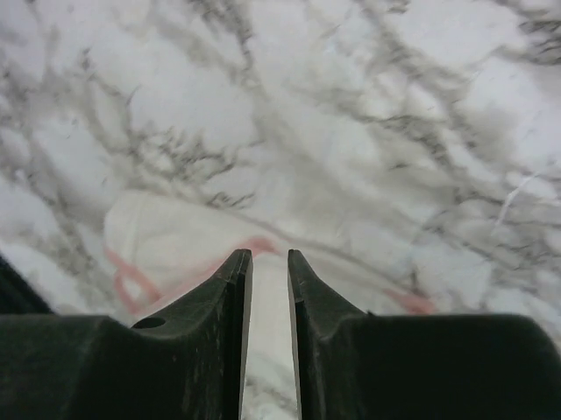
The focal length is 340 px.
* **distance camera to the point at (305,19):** 19.4 cm.
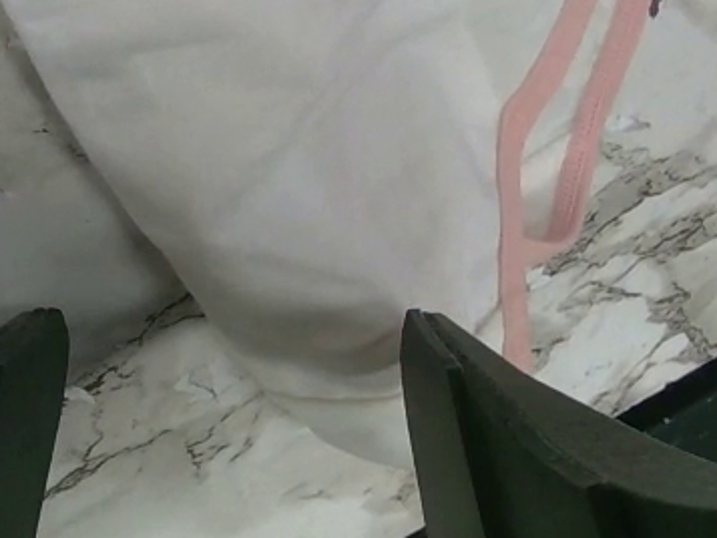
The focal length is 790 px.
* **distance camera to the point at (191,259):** 14.9 cm.
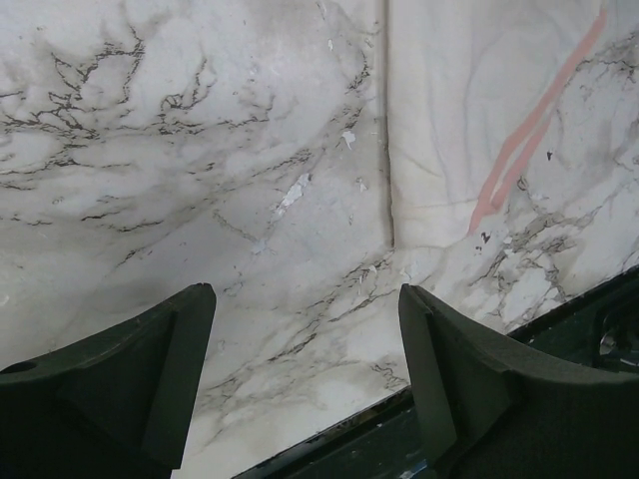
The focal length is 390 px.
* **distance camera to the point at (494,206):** 26.8 cm.
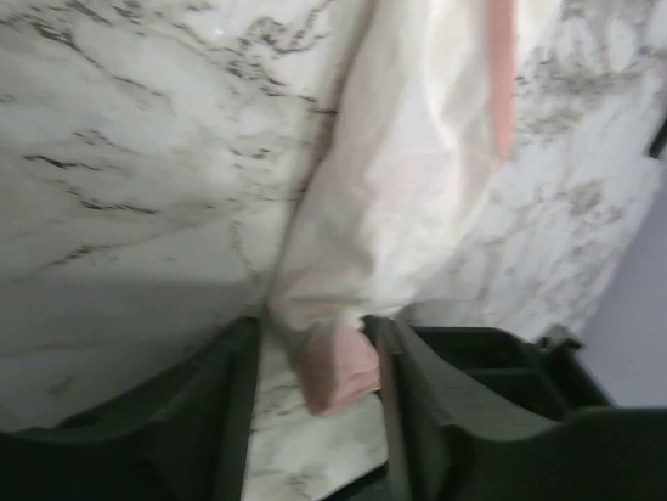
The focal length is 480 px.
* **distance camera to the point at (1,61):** 8.0 cm.
